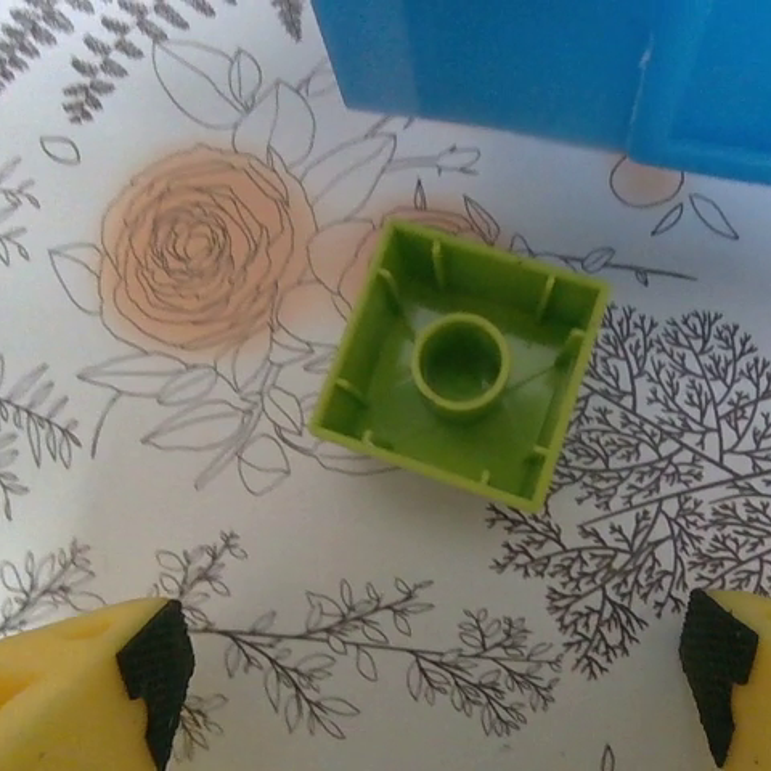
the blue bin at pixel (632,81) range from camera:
69 millimetres
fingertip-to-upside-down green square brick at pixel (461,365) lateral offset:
Right: 4 millimetres
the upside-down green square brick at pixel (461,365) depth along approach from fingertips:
21 millimetres
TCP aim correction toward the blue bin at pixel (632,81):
Right: 21 millimetres; up: 73 millimetres
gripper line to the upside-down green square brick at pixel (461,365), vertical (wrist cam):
Up: 33 millimetres
